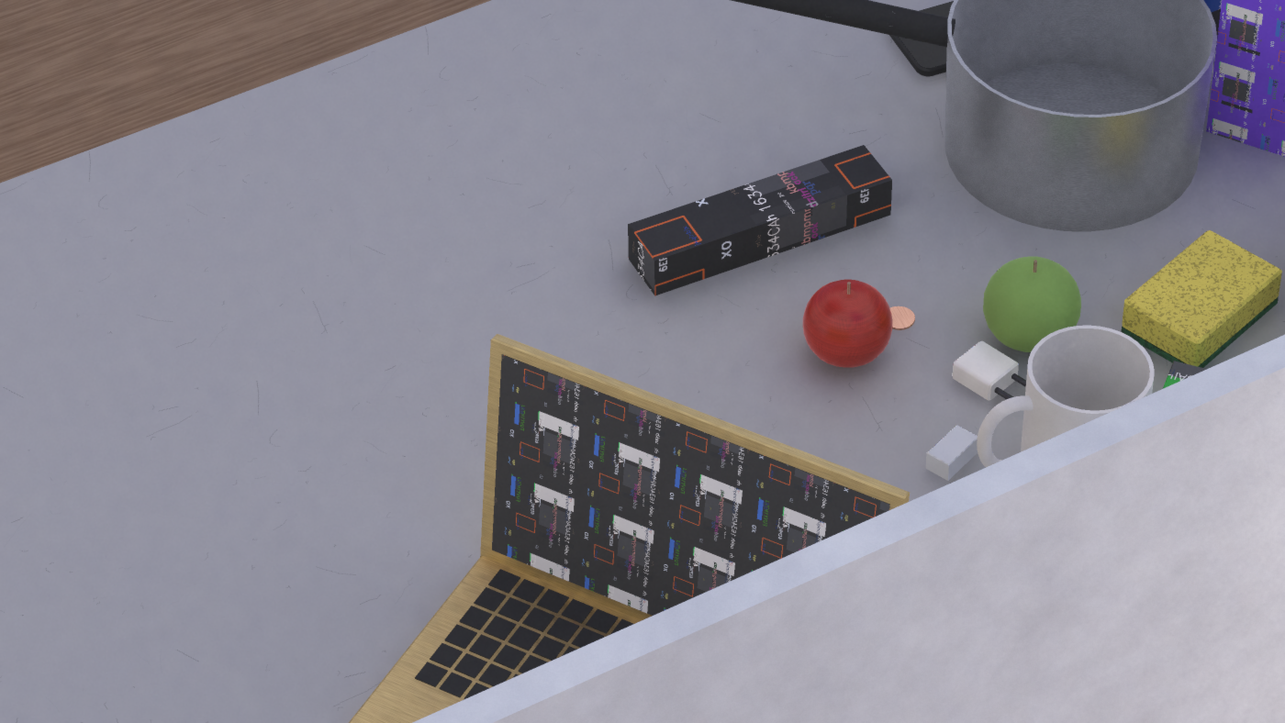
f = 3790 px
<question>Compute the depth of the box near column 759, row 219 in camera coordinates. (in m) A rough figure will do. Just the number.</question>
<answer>2.8</answer>
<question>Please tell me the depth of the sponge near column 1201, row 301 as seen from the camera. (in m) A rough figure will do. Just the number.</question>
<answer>2.7</answer>
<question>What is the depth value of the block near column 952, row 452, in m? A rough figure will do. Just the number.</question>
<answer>2.6</answer>
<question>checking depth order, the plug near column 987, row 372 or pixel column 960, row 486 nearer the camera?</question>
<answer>pixel column 960, row 486</answer>
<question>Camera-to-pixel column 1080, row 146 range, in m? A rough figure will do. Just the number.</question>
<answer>2.8</answer>
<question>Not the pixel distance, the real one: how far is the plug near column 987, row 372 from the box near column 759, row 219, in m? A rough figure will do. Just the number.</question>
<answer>0.2</answer>
